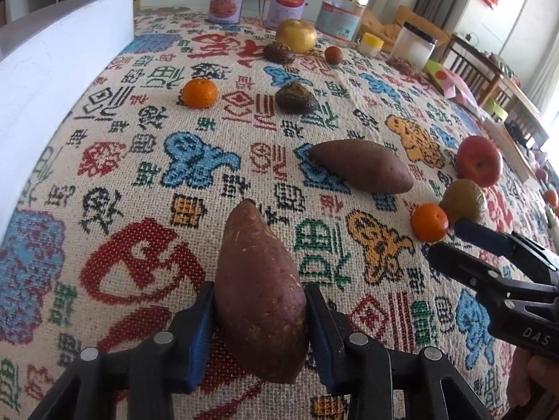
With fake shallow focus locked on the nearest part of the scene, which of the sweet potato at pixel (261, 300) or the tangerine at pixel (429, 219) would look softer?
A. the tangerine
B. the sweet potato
A
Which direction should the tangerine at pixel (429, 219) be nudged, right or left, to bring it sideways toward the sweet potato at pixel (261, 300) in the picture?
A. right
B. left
B
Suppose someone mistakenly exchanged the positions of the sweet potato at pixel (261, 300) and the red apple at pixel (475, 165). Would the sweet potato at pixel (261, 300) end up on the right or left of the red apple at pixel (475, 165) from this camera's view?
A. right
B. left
A
